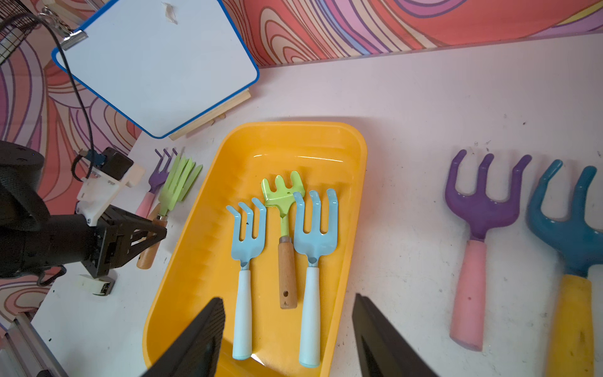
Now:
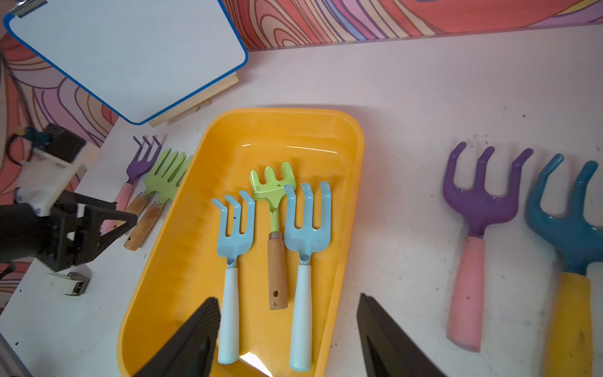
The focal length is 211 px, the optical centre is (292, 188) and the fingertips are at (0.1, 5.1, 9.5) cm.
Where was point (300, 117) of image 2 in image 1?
[307, 129]
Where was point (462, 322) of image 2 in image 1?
[464, 322]
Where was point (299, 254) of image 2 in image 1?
[308, 257]
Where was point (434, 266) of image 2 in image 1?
[437, 269]
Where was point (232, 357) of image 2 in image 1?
[246, 353]
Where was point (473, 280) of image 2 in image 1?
[474, 282]
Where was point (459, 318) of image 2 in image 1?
[461, 319]
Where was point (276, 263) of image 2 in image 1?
[285, 265]
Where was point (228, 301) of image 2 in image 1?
[241, 300]
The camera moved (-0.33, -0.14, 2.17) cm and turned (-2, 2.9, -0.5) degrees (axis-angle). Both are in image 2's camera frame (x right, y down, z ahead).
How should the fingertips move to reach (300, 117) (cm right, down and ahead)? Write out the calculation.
Same point in image 1: (307, 129)
Lens distortion: small
Without the rotation = (307, 129) rotated by (2, -2.9, 0.5) degrees = (297, 121)
Parallax in y = 121 - 117 = 4 px, too small to triangulate
Estimated depth ~ 30.7 cm
Right of the camera ~ 1.2 cm
Down from the camera ~ -9.7 cm
From the fingertips = (right, down, depth) - fingertips = (1.2, -9.7, 30.7) - (0.1, 5.1, 9.5) = (1.1, -14.8, 21.2) cm
If I closed now, would that point be between the fingertips? no
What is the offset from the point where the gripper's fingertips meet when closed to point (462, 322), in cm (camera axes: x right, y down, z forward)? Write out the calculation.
Same point in image 1: (464, 322)
Lens distortion: small
Without the rotation = (464, 322) rotated by (2, -2.9, 0.5) degrees = (443, 308)
Parallax in x = 443 - 462 = -19 px
Pixels from centre = 443 - 292 = 151 px
Depth = (focal length * move right - pixels from centre * move ahead) / parallax = (211 * (-0.33) - 151 * 2.17) / (-19) = (-69.63 - 327.67) / (-19) = -397.3 / (-19) = 20.9 cm
Right of the camera ~ 16.9 cm
Down from the camera ~ 12.4 cm
From the fingertips = (right, down, depth) - fingertips = (16.9, 12.4, 20.9) - (0.1, 5.1, 9.5) = (16.8, 7.3, 11.4) cm
If I closed now, would that point be between the fingertips? no
